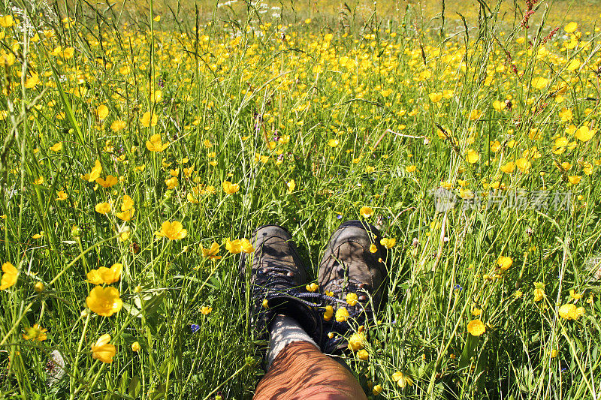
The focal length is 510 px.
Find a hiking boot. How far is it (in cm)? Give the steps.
Position in the image: (352, 281)
Edge pixels: (339, 353), (363, 222)
Apparent span = sqrt((363 - 339)**2 + (353 - 222)**2) = 133 px
Real span ~ 22.1 cm
Distance = focal length * real span / apparent span = 510 * 22.1 / 133 = 84.7 cm
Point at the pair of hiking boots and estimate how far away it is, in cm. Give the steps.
Position in the image: (335, 282)
Edge pixels: (242, 281), (385, 281)
Apparent span = 385 - 242 = 143 px
Real span ~ 22.9 cm
Distance = focal length * real span / apparent span = 510 * 22.9 / 143 = 81.7 cm
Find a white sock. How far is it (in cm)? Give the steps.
Position in the image: (285, 335)
Edge pixels: (267, 352), (297, 323)
Apparent span = sqrt((297 - 267)**2 + (352 - 323)**2) = 42 px
Real span ~ 5.9 cm
Distance = focal length * real span / apparent span = 510 * 5.9 / 42 = 71.6 cm
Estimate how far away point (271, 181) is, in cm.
92.5
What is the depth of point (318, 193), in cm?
93.4
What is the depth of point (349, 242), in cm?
86.1
